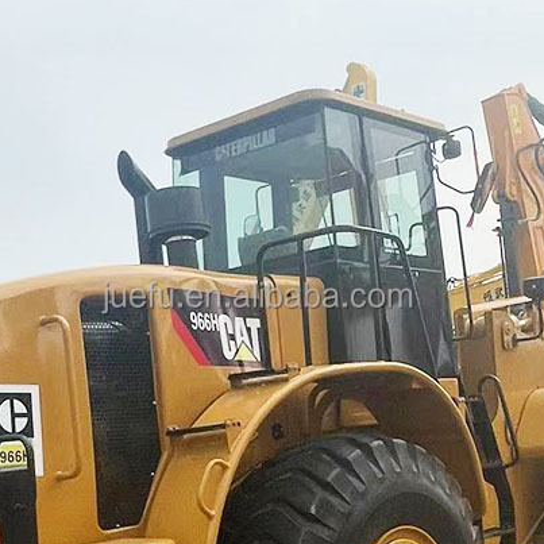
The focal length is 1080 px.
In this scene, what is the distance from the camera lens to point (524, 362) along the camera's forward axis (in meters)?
6.11

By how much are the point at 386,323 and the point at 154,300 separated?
130 cm

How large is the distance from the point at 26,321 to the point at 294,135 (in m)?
1.92

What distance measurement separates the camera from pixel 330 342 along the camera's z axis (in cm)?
477

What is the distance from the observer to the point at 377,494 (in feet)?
12.5

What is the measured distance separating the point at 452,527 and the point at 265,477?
0.82 m

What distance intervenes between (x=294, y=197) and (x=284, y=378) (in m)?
1.39

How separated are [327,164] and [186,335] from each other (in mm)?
1312

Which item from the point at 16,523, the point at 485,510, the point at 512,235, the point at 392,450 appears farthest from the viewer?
the point at 512,235

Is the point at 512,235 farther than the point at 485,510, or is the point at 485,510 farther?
the point at 512,235

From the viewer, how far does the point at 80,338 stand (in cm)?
377

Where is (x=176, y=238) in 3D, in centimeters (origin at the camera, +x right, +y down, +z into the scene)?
(-41, -14, 463)

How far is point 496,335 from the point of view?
5822mm

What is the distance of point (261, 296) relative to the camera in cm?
426

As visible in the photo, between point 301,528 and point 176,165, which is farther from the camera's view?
point 176,165

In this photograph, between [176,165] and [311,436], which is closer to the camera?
[311,436]

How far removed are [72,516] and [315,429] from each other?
1.18 meters

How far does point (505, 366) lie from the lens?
589cm

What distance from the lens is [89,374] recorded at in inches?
151

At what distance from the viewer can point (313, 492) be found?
12.1 feet

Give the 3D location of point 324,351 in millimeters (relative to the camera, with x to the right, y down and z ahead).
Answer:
(232, 352, 4738)

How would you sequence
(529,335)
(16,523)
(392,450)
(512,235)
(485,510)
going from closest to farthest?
(16,523) < (392,450) < (485,510) < (529,335) < (512,235)

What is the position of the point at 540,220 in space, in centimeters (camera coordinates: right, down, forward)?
(200, -38, 804)
